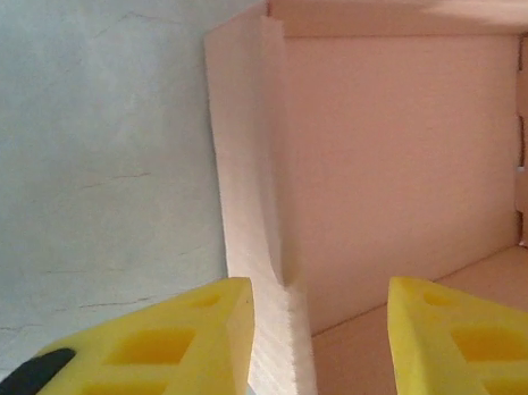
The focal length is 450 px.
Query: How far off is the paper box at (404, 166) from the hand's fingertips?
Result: Close to 87 millimeters.
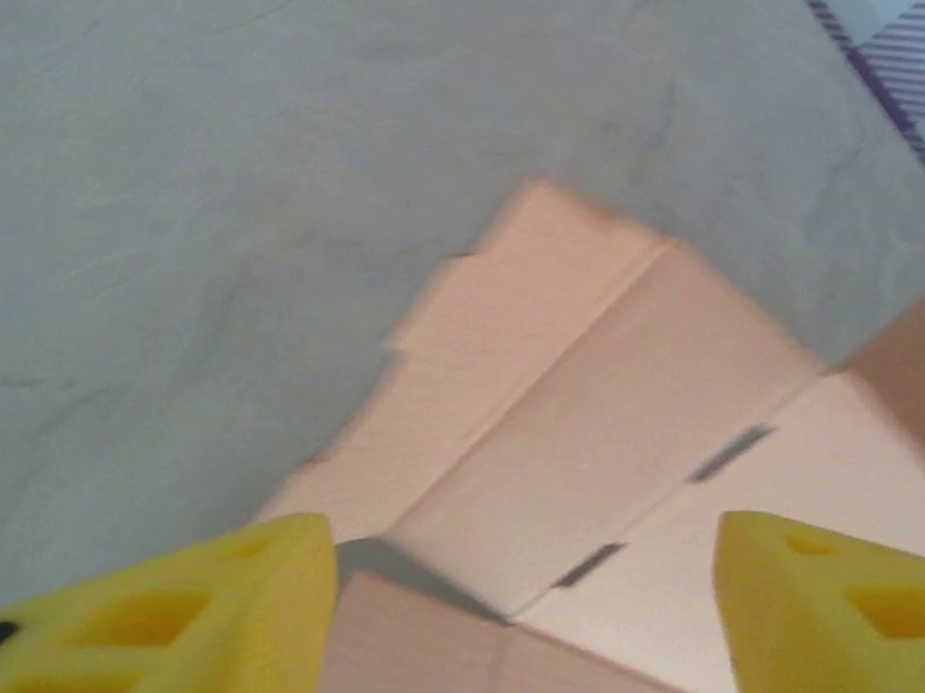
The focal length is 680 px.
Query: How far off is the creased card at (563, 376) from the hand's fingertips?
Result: Close to 47 millimeters.
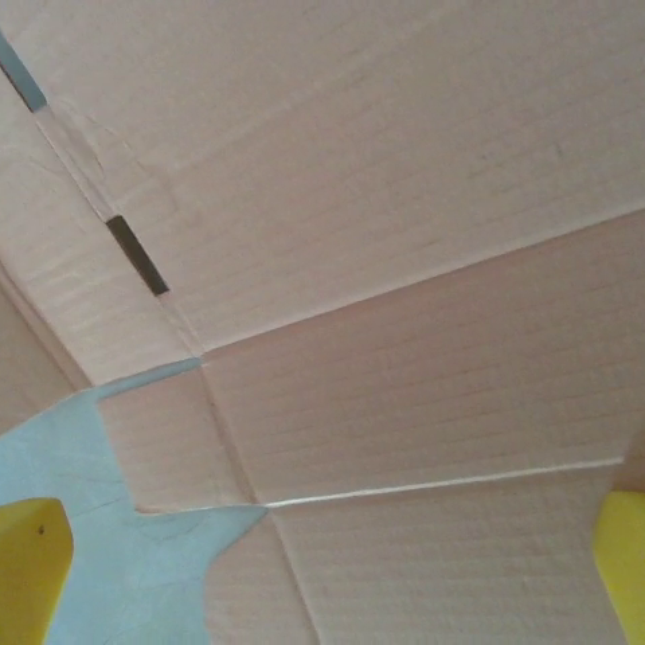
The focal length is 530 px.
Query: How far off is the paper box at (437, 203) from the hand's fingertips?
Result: Close to 60 millimeters.
